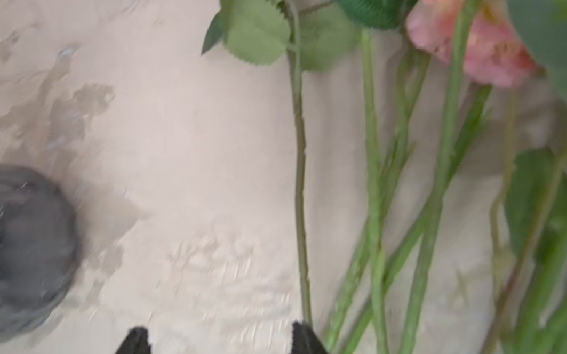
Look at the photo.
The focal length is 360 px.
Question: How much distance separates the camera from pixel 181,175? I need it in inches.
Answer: Pixel 181,175 is at a depth of 8.5 inches.

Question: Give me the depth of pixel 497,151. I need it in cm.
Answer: In this image, the depth of pixel 497,151 is roughly 18.2 centimetres.

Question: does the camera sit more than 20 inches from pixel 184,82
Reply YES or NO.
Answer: NO

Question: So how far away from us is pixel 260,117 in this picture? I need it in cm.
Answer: From the lens, pixel 260,117 is about 21.0 centimetres away.

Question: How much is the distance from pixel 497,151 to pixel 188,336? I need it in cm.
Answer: Pixel 188,336 lies at a distance from pixel 497,151 of about 17.7 centimetres.

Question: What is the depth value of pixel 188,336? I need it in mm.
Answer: Pixel 188,336 lies at roughly 202 millimetres from the camera.

